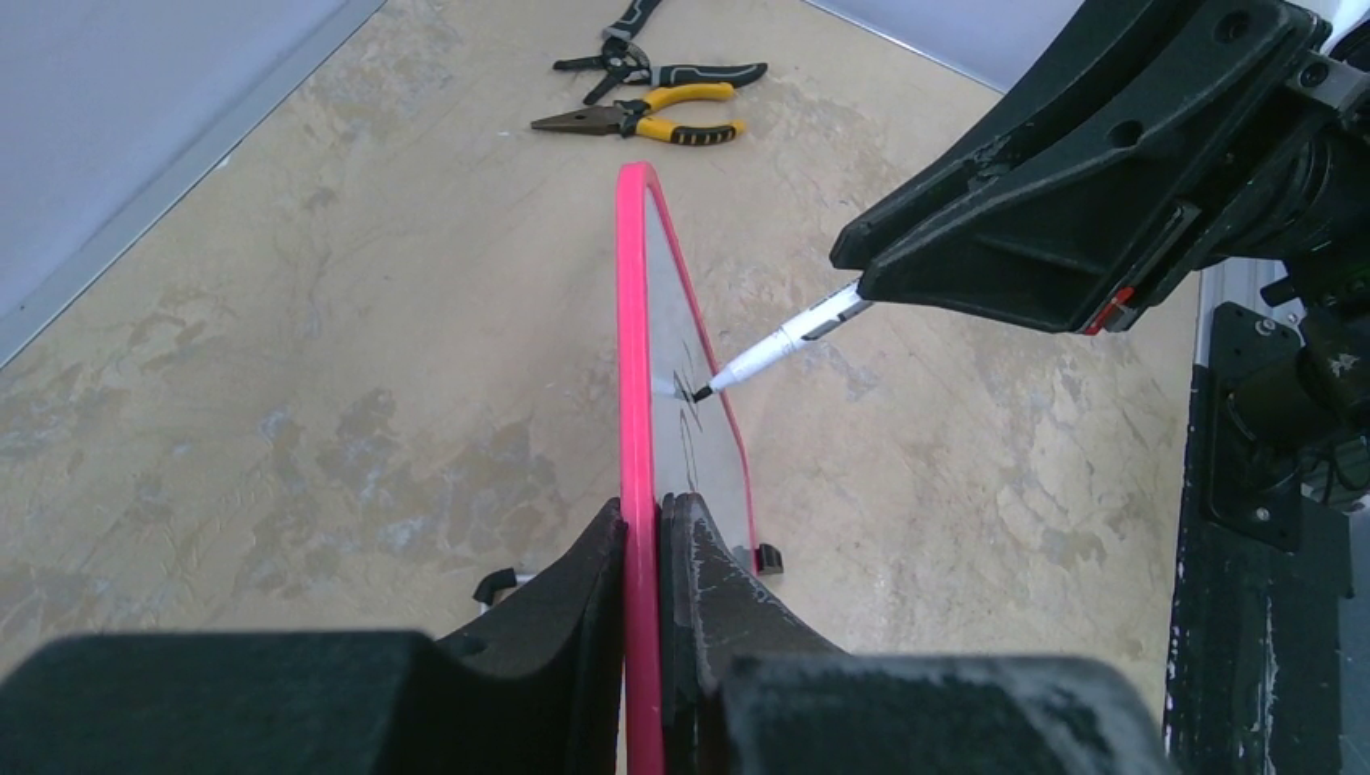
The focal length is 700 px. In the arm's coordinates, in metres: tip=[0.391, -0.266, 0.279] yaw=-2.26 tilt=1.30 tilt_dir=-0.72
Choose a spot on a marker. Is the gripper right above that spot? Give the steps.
Marker: at (844, 305)
Spot straight below the gripper: (658, 507)
Gap right in the image ≈ 0.059 m
Gap up in the image ≈ 0.076 m
Image right, in the arm's axes = (cos(yaw), sin(yaw)) = (cos(-2.26), sin(-2.26)) = (-0.636, -0.772)
Image up, in the arm's axes = (-sin(yaw), cos(yaw)) = (0.772, -0.636)
Move = gap right × image right + gap up × image up = 0.059 × (-0.636, -0.772) + 0.076 × (0.772, -0.636) = (0.021, -0.094) m
Goal = tip + move = (0.391, -0.266) + (0.021, -0.094) = (0.412, -0.360) m
Length of the move = √(0.021² + (-0.094)²) = 0.096 m
Lined up (within 0.02 m)? 0.096 ≥ 0.02, so no
